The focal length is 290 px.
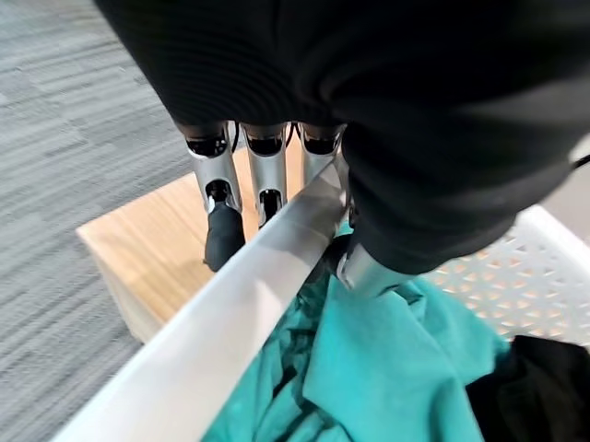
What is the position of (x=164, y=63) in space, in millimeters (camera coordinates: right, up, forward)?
(-30, 39, 64)

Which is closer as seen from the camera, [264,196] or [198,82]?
[198,82]

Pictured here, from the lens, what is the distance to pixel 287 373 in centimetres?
13.8

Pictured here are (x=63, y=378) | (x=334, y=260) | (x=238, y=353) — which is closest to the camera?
(x=238, y=353)

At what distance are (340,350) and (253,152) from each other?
0.103 meters

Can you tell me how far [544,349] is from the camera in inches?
7.37

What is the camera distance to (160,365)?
0.227 feet

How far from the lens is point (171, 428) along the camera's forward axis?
0.067m

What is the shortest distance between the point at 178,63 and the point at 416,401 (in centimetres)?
16.4

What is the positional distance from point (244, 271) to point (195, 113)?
1.86 inches

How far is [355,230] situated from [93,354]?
1.820ft

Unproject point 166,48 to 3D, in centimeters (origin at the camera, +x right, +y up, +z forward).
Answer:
(-2.8, 3.9, 6.0)

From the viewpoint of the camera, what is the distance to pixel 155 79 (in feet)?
0.235

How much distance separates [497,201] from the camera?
54 mm

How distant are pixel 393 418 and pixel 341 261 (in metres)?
0.087

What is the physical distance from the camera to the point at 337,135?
118 millimetres

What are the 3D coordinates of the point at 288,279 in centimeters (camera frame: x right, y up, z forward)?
(-0.4, -1.4, 9.4)

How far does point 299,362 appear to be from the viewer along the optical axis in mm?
140

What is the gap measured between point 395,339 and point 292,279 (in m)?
0.083

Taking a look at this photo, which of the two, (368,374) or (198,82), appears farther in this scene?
(368,374)

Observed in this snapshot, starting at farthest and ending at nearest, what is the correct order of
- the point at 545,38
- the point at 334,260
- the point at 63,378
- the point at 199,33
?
1. the point at 63,378
2. the point at 334,260
3. the point at 199,33
4. the point at 545,38

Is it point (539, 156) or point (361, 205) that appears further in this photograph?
point (361, 205)

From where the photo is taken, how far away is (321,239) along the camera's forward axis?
0.107 meters
